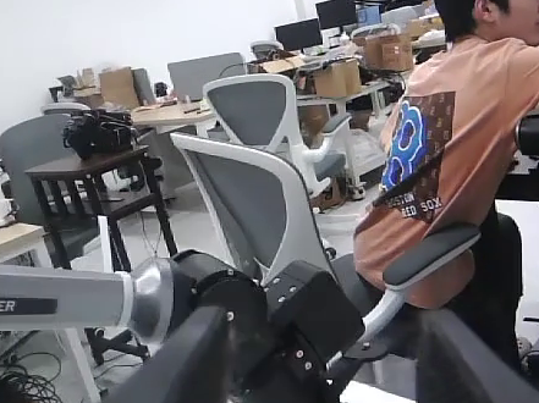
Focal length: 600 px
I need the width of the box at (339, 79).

0.19 meters

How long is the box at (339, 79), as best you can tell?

0.27 meters

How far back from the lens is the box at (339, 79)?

3.43 meters

